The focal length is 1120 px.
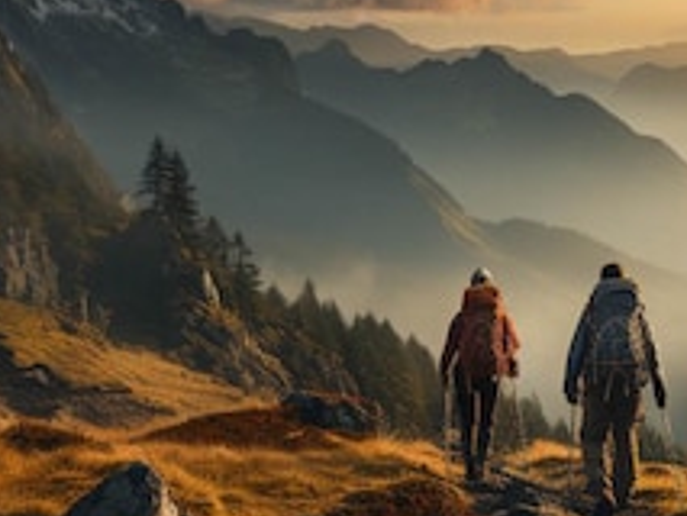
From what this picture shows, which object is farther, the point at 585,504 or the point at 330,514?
the point at 585,504

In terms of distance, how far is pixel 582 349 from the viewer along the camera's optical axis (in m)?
18.1

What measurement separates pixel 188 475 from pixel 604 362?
6.63 metres

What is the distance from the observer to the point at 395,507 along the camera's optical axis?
53.2 feet

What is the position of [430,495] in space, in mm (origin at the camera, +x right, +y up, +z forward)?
(1333, -3491, 16659)

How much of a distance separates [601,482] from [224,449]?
676 centimetres

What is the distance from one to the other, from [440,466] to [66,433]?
7.44m

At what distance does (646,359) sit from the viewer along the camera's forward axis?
1794 centimetres

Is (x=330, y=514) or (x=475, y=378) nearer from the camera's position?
(x=330, y=514)

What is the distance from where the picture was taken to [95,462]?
1699 centimetres

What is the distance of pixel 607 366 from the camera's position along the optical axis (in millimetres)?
17995

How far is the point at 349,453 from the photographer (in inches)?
891

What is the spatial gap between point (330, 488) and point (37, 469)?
463 centimetres

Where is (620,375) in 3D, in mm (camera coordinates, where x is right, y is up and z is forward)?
(4568, -1965, 18004)

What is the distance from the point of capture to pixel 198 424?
24882 mm

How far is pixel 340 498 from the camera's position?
17719mm

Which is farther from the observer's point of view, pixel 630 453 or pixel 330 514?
pixel 630 453

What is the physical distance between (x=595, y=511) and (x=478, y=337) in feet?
12.1

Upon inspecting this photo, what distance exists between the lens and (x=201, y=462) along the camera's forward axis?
751 inches

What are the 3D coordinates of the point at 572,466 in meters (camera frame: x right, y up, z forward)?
(5.66, -5.16, 27.21)

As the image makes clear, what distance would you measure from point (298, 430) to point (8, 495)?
1011 cm
